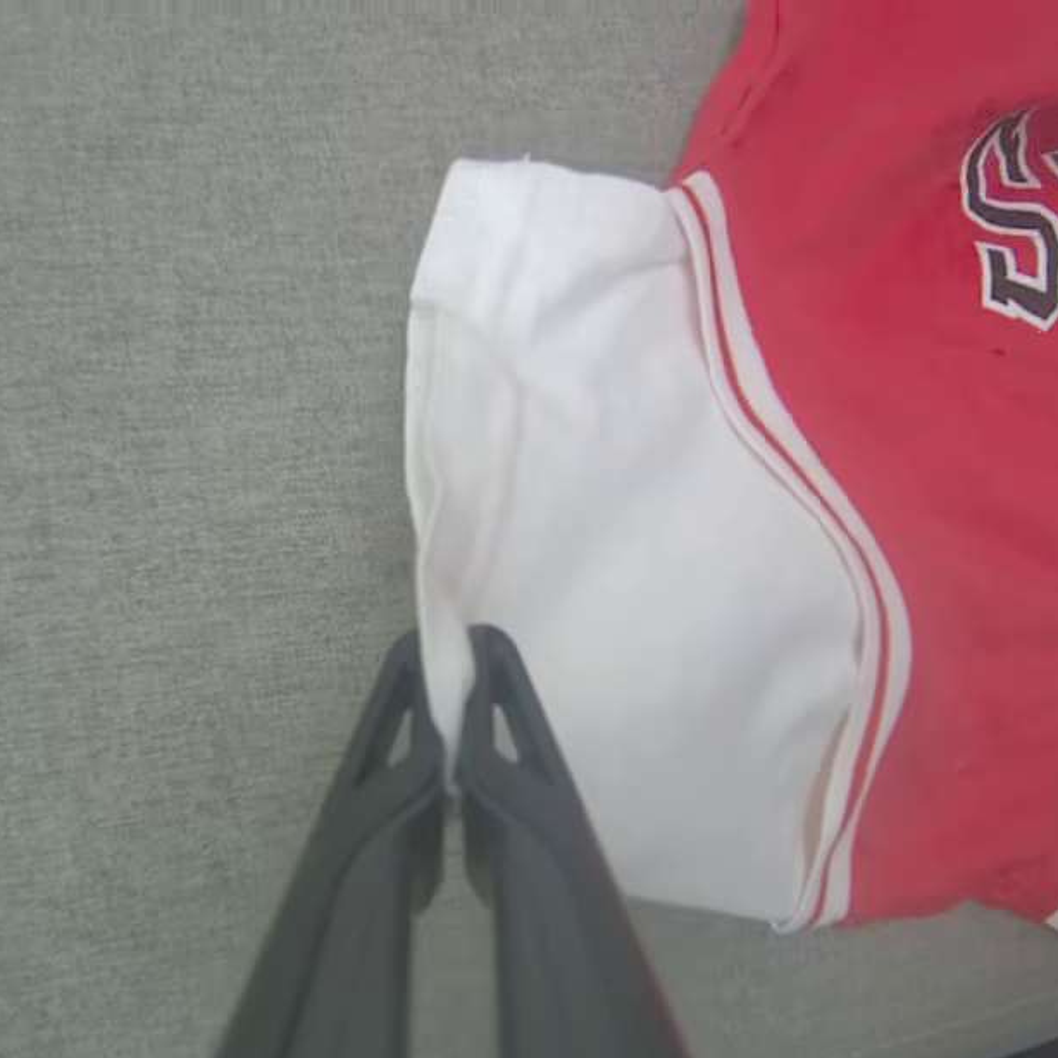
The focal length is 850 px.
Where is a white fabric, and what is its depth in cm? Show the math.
Pixel: (622, 540)
Endpoints: (633, 183), (633, 893)
Size in the image = 893 - 183 = 710 px
True size ≈ 15.2 cm
Distance = focal length · true size / size in the image = 850 · 15.2 / 710 = 18.2 cm
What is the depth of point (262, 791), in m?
0.164
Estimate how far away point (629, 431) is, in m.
0.175
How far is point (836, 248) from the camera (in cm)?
20.2
